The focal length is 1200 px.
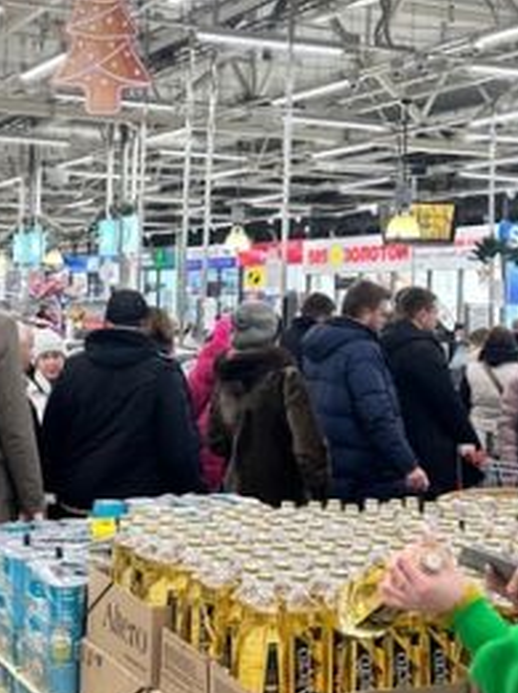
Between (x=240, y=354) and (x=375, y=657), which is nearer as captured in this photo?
(x=375, y=657)

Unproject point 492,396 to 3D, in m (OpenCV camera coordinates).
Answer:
(1.42, 0.30, 7.61)

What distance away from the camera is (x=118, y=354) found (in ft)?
14.4

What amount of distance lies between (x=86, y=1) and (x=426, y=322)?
3546mm

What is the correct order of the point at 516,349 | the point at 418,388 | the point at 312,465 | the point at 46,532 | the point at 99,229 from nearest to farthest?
the point at 46,532, the point at 312,465, the point at 418,388, the point at 516,349, the point at 99,229

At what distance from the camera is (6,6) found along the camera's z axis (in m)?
9.99

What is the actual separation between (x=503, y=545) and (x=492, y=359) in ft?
17.7

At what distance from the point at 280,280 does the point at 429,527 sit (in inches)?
372

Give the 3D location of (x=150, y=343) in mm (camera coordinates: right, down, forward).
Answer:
(-409, -11, 4450)

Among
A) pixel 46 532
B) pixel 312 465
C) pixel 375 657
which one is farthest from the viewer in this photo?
pixel 312 465

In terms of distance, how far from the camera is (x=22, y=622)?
9.18 ft

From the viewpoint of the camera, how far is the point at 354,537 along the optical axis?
252cm

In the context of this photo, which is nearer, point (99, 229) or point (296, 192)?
point (99, 229)

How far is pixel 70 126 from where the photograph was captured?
19.3 m

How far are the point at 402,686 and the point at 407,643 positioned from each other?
7cm

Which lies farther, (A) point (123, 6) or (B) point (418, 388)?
(A) point (123, 6)

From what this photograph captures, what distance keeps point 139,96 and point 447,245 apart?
4.41m

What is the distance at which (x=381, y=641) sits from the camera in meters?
2.00

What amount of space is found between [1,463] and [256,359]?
131cm

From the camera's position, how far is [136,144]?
16117mm

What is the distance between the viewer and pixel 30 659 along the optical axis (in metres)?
2.73

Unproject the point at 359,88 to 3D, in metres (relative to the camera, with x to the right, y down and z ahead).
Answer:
(1.44, -3.73, 17.41)

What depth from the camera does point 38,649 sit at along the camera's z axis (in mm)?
2671
